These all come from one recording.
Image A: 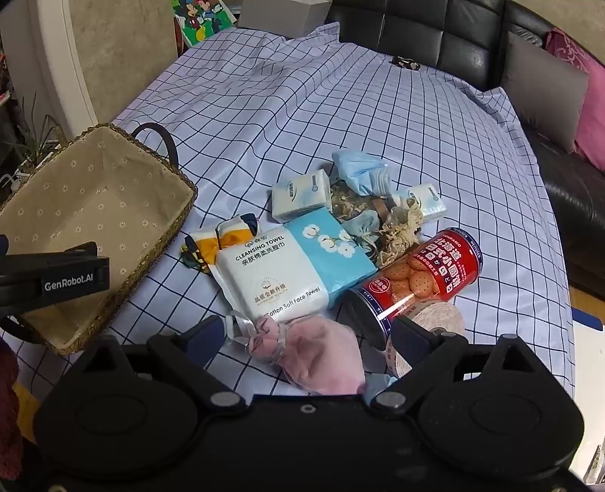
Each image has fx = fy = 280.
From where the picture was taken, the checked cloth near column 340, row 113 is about 19 in away.
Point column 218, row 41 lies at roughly 24 in from the camera.
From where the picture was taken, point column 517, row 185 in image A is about 17 in away.
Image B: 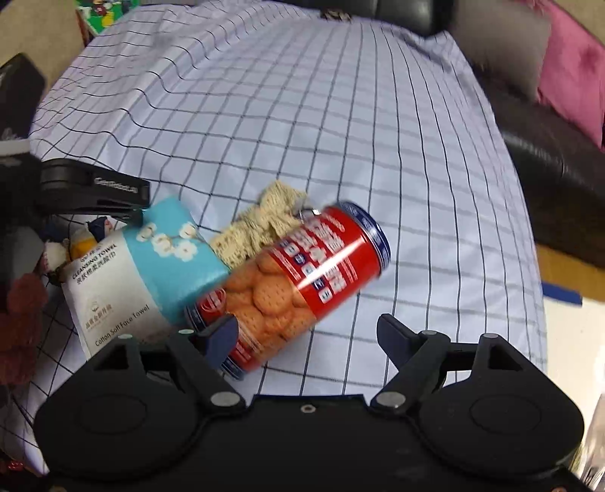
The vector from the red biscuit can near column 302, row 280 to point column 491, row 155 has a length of 16 in.
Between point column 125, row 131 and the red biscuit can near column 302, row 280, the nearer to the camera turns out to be the red biscuit can near column 302, row 280.
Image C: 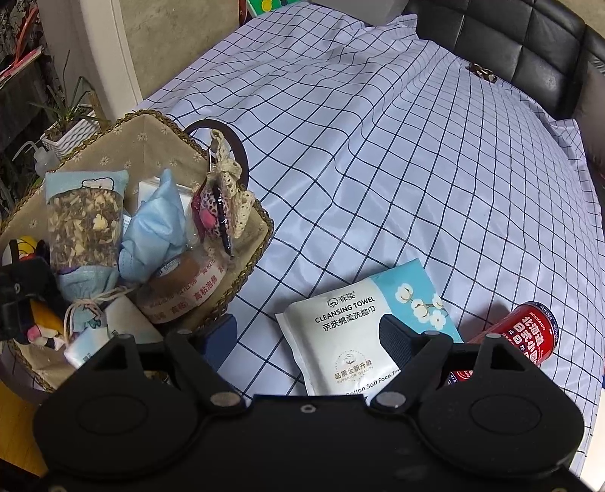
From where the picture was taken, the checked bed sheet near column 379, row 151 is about 14 in away.
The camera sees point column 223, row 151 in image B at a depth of 12 in.
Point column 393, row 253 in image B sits 11 in from the camera.
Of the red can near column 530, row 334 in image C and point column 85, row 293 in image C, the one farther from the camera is the red can near column 530, row 334 in image C.
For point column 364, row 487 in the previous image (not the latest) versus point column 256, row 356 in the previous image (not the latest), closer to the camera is point column 364, row 487 in the previous image (not the latest).
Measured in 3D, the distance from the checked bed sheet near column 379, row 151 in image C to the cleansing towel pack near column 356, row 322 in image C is 10 in.
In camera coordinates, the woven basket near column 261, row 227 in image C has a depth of 9 in.
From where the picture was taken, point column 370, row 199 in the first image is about 14 in away.
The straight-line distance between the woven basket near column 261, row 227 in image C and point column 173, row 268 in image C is 3 in.
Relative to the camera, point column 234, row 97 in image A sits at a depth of 18 in.
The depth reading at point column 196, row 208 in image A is 14 in.
